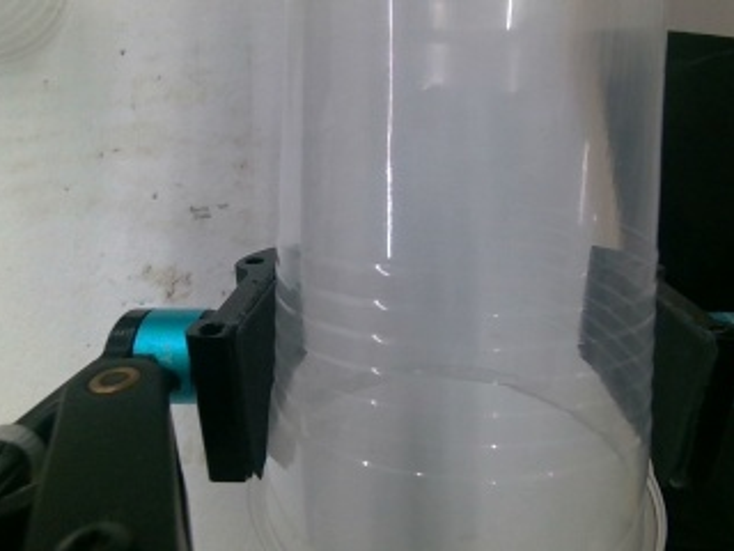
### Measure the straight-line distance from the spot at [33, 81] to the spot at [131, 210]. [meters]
Looks like 0.076 meters.

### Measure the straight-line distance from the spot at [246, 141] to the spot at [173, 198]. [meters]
Looks like 0.039 meters.

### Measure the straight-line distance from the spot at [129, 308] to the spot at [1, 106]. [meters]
Looks like 0.109 meters.

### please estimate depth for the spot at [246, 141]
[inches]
Around 8.5 inches.

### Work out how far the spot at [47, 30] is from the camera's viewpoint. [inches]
Somewhere near 8.9 inches.

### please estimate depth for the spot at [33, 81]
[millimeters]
The spot at [33, 81] sits about 227 millimeters away.

